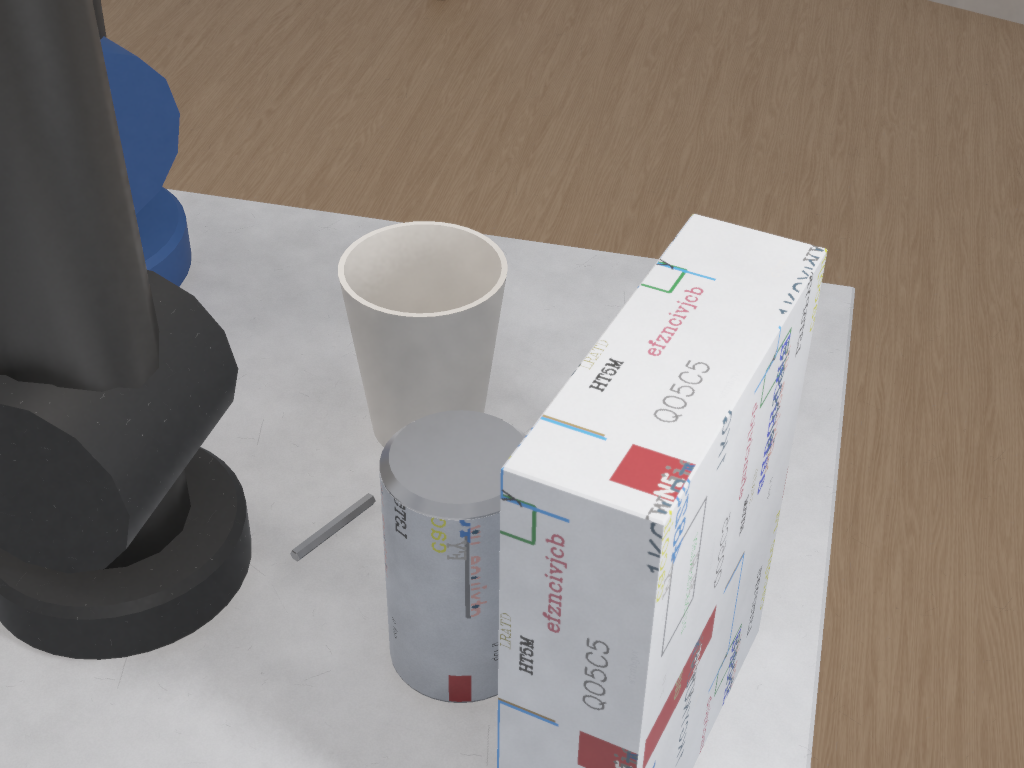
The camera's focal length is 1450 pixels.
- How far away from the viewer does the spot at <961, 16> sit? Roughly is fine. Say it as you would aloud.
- two thousand nine hundred thirty-eight millimetres
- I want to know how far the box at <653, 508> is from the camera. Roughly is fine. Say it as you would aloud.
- four hundred thirty-five millimetres
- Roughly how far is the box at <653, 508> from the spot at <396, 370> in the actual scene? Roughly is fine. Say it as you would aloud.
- three hundred thirteen millimetres
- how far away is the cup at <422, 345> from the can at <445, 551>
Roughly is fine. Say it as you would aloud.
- one hundred fifty-six millimetres
